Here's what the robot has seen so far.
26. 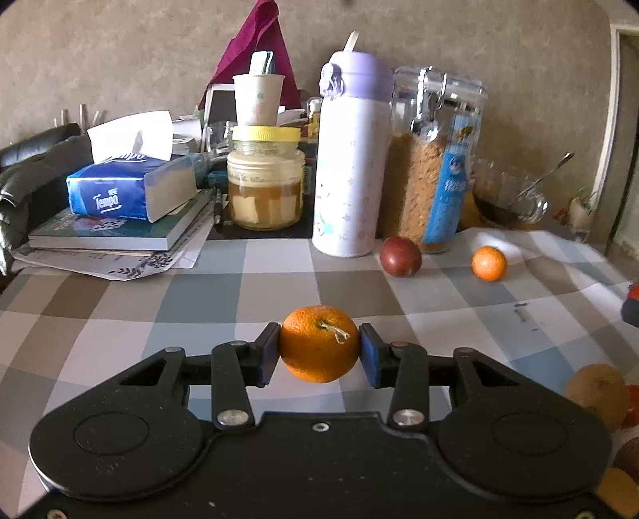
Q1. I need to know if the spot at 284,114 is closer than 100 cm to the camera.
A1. Yep.

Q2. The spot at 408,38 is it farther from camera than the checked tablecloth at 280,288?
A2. Yep.

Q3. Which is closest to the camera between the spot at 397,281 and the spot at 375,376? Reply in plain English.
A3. Of the spot at 375,376 and the spot at 397,281, the one nearer the lens is the spot at 375,376.

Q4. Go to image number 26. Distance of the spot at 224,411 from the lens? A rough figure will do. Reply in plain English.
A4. The camera's distance to the spot at 224,411 comes out to 6 cm.

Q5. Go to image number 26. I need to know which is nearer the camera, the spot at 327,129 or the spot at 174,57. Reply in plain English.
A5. Of the spot at 327,129 and the spot at 174,57, the one in front from the camera's view is the spot at 327,129.

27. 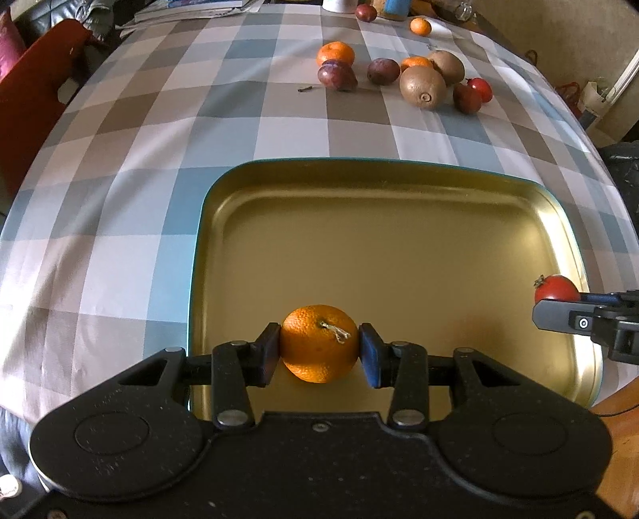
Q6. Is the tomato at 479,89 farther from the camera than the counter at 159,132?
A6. Yep.

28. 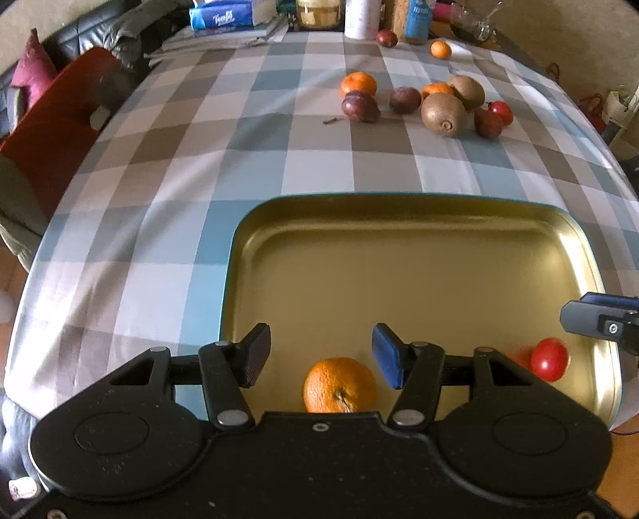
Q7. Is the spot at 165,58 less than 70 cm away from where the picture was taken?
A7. Yep.

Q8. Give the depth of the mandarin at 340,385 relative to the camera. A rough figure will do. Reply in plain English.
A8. In camera coordinates, the mandarin at 340,385 has a depth of 15 cm.

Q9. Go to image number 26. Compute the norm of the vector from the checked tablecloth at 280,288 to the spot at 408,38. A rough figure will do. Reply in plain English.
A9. The checked tablecloth at 280,288 and the spot at 408,38 sit about 143 cm from each other.

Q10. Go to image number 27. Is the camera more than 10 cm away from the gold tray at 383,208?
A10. Yep.

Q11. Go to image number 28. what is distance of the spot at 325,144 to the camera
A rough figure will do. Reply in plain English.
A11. In camera coordinates, the spot at 325,144 has a depth of 29 cm.

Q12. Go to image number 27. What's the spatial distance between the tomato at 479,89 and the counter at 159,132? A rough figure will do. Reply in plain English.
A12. Straight-line distance, the tomato at 479,89 to the counter at 159,132: 38 cm.

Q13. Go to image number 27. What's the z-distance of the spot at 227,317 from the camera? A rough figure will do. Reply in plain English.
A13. From the lens, the spot at 227,317 is about 18 cm away.

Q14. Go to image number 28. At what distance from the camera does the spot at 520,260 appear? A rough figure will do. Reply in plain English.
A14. From where the picture was taken, the spot at 520,260 is about 22 cm away.

